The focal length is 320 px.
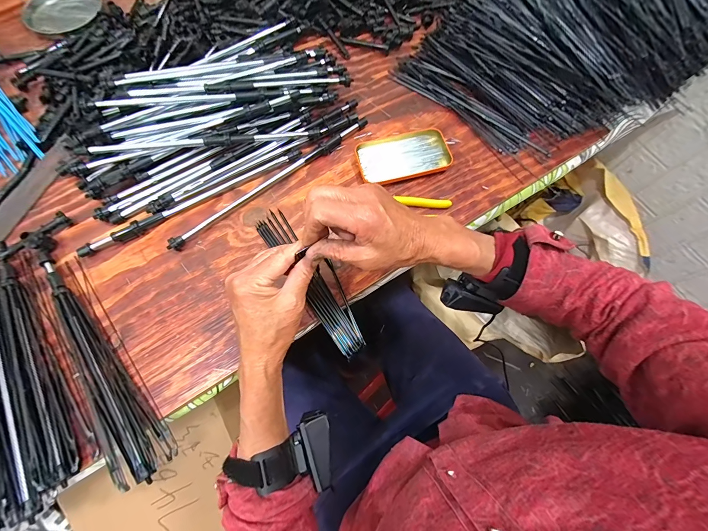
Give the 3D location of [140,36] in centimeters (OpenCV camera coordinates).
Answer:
(-36.2, -38.8, 54.1)

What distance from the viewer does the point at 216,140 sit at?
1.536 feet

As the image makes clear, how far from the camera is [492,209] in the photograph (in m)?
0.511

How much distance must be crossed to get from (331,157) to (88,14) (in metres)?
0.530

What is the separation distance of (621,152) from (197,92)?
910 millimetres

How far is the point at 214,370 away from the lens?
1.344 ft

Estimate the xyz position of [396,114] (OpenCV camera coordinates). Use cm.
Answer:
(7.3, -25.9, 54.7)

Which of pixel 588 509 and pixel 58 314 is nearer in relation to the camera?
pixel 588 509

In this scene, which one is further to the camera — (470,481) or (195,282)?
(195,282)

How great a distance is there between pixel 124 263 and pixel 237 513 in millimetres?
354

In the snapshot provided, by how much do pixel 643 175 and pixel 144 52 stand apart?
1.040 m

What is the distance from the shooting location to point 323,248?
31.0 centimetres

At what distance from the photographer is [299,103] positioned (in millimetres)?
493

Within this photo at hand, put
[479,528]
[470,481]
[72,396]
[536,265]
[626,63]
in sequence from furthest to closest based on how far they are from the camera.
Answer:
[626,63] > [72,396] > [536,265] > [470,481] > [479,528]

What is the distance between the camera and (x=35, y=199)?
46.9 centimetres

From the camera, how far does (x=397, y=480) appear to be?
41.1 centimetres

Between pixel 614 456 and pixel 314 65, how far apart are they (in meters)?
0.605

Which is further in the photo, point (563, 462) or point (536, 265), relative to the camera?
point (536, 265)

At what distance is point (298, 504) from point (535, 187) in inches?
21.50

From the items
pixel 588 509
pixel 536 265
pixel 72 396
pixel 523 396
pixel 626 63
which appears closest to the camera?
pixel 588 509

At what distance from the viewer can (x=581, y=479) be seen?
0.223m

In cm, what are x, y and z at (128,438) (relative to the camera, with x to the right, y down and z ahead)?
(-25.9, 19.8, 36.6)

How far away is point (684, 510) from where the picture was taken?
17.6 cm
